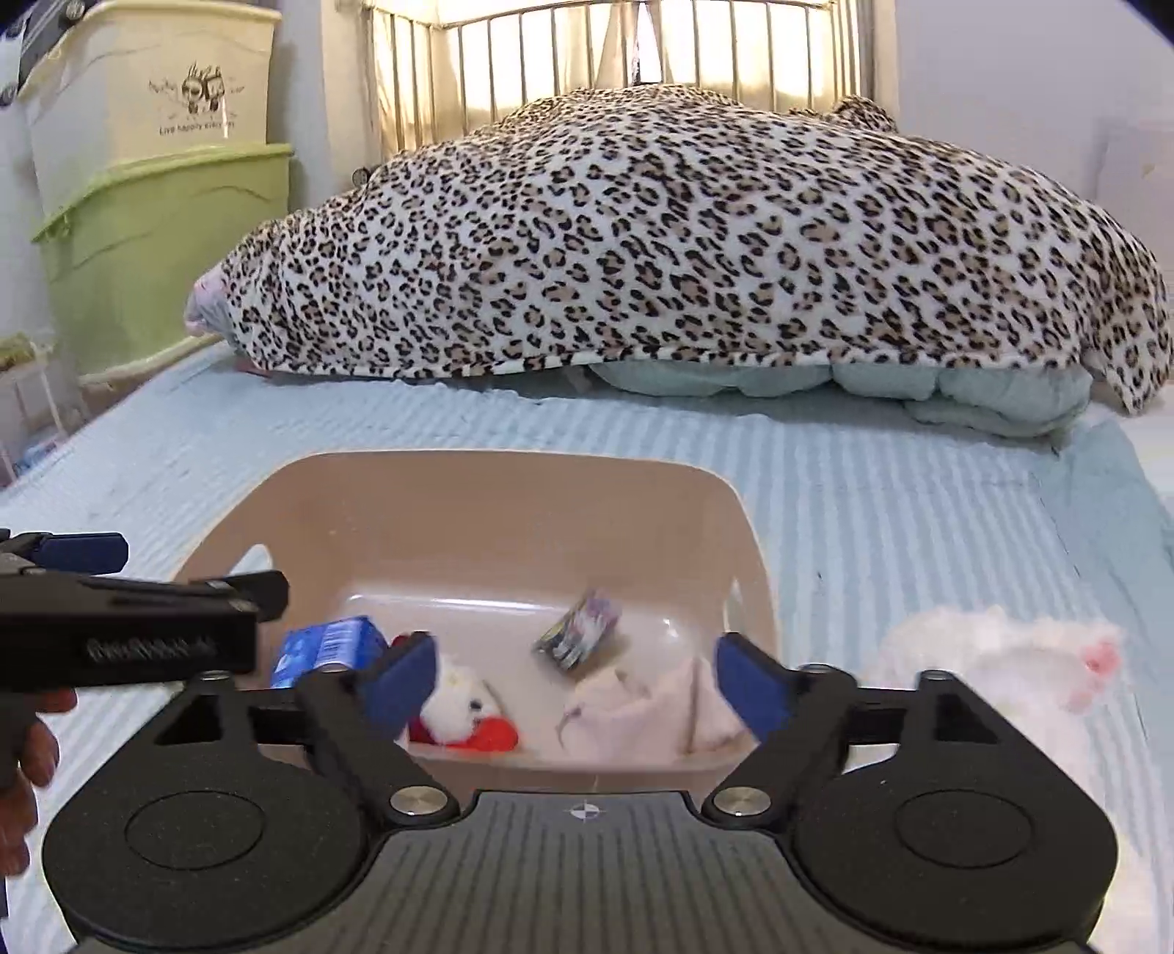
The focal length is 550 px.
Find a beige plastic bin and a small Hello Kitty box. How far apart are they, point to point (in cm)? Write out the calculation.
Beige plastic bin: pixel (514, 507), depth: about 34.3 cm
Small Hello Kitty box: pixel (580, 637), depth: about 33.1 cm
Offset in the image plane: about 9.0 cm
Depth offset = 34.3 - 33.1 = 1.2 cm
Total distance = sqrt(offset in the image plane^2 + depth offset^2) = sqrt(9.0^2 + 1.2^2) = 9.1 cm
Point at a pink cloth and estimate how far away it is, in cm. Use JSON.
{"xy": [654, 712], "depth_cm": 20.7}
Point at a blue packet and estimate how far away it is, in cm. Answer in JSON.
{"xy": [327, 646], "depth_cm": 29.3}
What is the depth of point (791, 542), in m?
0.422
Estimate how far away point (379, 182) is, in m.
0.698
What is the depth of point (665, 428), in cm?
58.7
